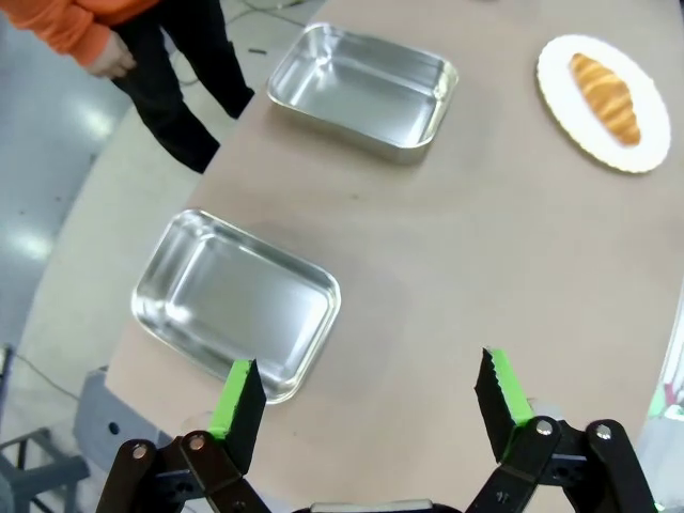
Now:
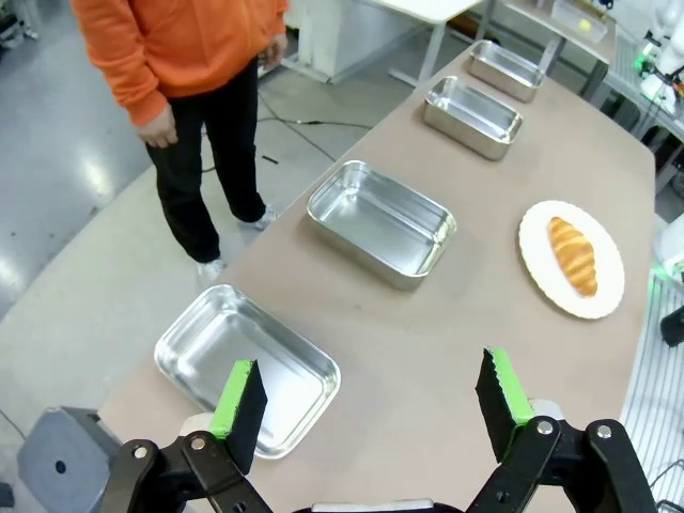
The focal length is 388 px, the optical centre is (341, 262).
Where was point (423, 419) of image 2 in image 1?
[455, 319]
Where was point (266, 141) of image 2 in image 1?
[250, 35]
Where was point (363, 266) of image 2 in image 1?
[353, 145]
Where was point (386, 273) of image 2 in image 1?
[381, 149]
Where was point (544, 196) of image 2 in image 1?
[560, 31]
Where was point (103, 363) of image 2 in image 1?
hidden
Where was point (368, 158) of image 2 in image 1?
[336, 19]
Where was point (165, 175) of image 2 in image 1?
[141, 102]
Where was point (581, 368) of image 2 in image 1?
[635, 233]
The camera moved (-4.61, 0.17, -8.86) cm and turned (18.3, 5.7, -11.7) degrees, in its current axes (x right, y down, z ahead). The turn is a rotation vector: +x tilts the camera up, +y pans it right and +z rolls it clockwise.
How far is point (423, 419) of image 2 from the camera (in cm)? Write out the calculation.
Match in image 1: (455, 319)
Lens distortion: too large to triangulate
Estimated depth ~ 42.9 cm
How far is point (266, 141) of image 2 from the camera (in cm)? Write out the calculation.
Match in image 1: (250, 35)
Lens distortion: too large to triangulate
Estimated depth ~ 184.8 cm
